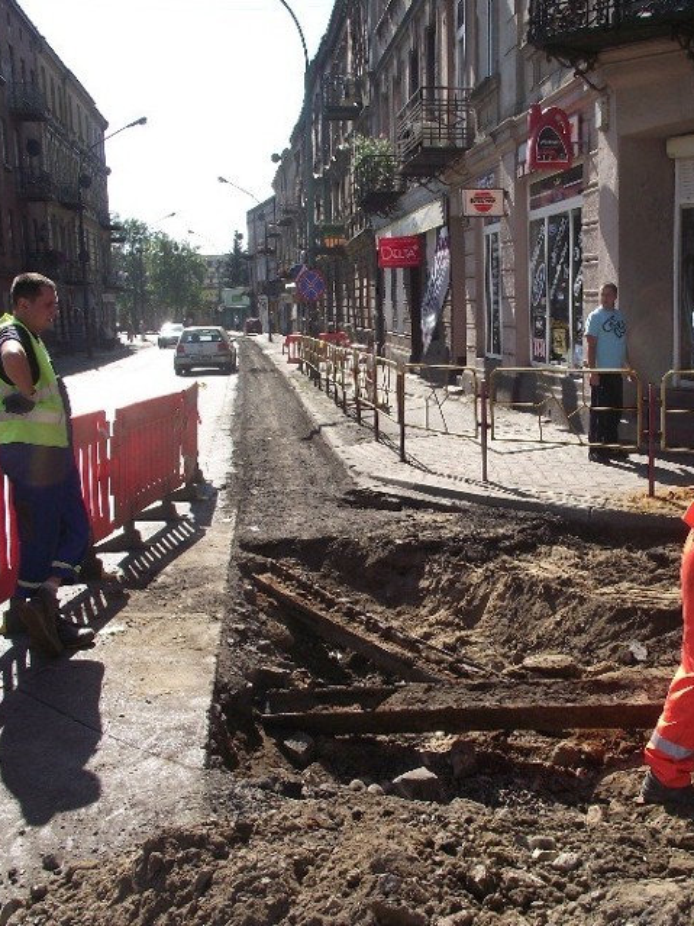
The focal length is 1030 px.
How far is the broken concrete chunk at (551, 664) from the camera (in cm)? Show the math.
Opposite edges: (520, 665), (582, 667)
Actual size ≈ 35.2 cm
Apparent size = √((582 - 520)² + (667 - 665)²) = 62 px
Depth = focal length · actual size / apparent size = 1030 · 35.2 / 62 = 584.8 cm
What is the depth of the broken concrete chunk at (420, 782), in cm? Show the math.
Opposite edges: (391, 784), (442, 784)
Actual size ≈ 21.5 cm
Apparent size = 442 - 391 = 51 px
Depth = focal length · actual size / apparent size = 1030 · 21.5 / 51 = 434.2 cm
